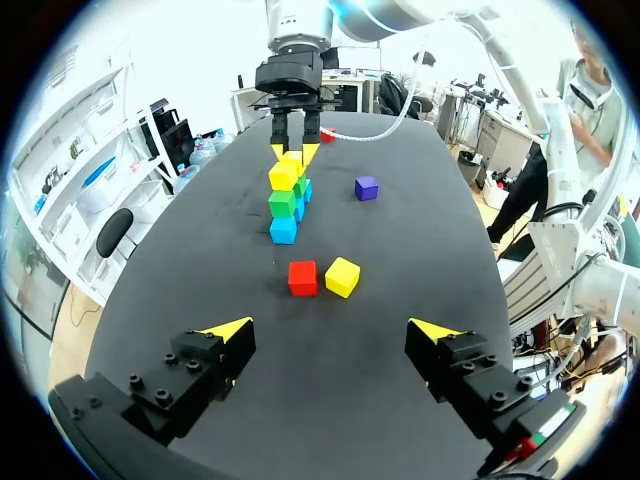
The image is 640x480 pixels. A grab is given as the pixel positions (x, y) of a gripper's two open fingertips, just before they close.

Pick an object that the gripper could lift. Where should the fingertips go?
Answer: [[344, 194], [382, 186]]

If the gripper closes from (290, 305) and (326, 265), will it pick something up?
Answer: Yes

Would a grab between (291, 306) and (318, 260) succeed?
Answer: Yes

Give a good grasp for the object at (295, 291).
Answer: [[293, 309], [316, 257]]

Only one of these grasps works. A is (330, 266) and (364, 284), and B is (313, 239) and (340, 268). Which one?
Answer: A

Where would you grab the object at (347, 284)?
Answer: [[324, 272], [362, 291]]

